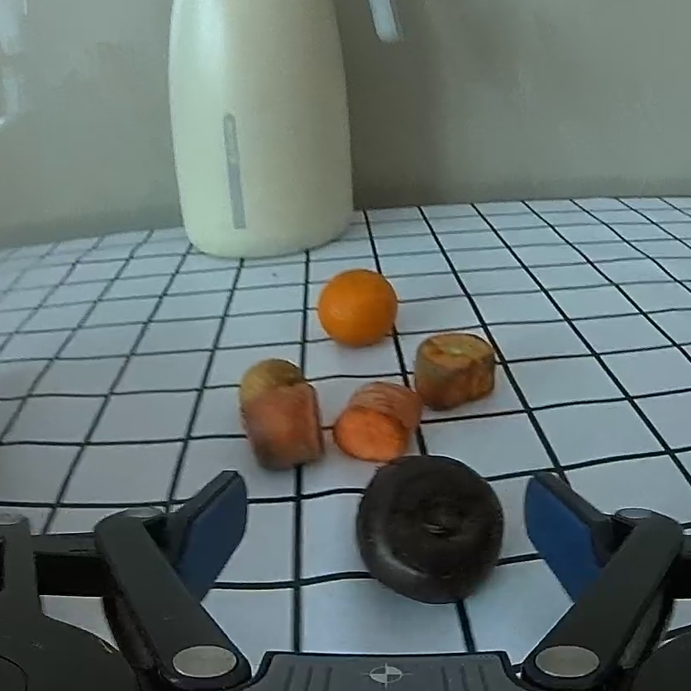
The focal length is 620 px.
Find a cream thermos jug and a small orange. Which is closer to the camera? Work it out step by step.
Cream thermos jug: pixel (259, 95), depth ≈ 37.9 cm
Small orange: pixel (356, 307), depth ≈ 29.4 cm
Comparison: 29.4 < 37.9
Closer: small orange
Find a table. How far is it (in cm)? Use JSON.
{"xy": [677, 359], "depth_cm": 27.8}
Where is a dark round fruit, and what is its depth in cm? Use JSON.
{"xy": [431, 529], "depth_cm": 16.1}
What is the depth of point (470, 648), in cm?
14.9
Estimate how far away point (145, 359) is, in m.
0.304
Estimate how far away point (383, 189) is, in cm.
55.2
